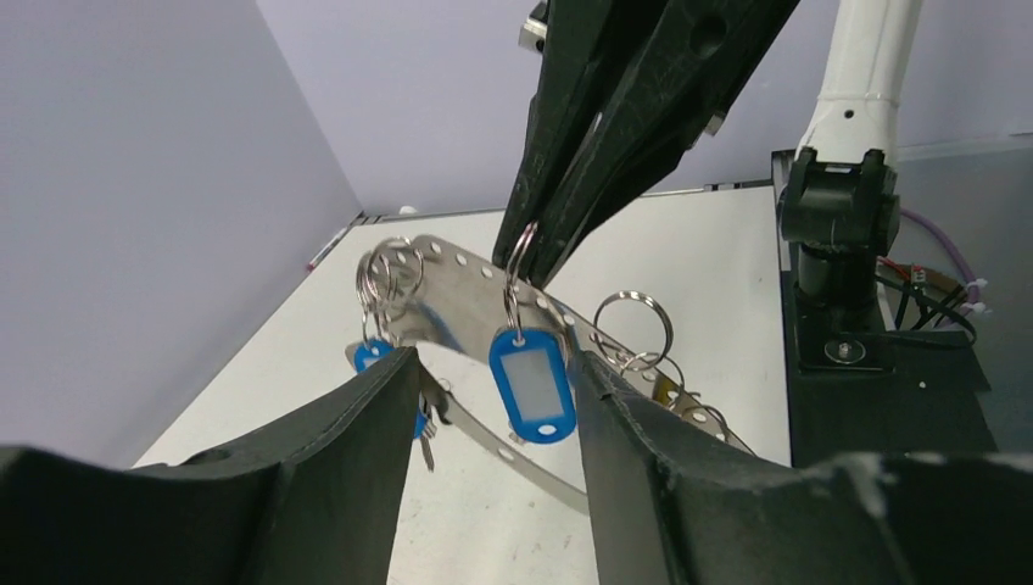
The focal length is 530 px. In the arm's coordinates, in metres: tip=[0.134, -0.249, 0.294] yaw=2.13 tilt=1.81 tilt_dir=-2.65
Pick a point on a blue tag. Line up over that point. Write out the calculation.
Blue tag: pixel (529, 371)
Spot straight below the gripper: (512, 401)
Offset right in the picture ≈ 0.007 m
Offset up in the picture ≈ 0.005 m
Picture right, in the arm's axes = (cos(yaw), sin(yaw)) = (cos(2.13), sin(2.13)) = (-0.531, 0.848)
Picture up, in the arm's axes = (-sin(yaw), cos(yaw)) = (-0.848, -0.531)
Move = offset right × picture right + offset up × picture up = 0.007 × (-0.531, 0.848) + 0.005 × (-0.848, -0.531) = (-0.008, 0.003) m
New position = tip + move = (0.134, -0.249) + (-0.008, 0.003) = (0.126, -0.246) m
Distance to move = √((-0.008)² + 0.003²) = 0.009 m
Lined up before the move (within 0.02 m)? 0.009 < 0.02, so yes
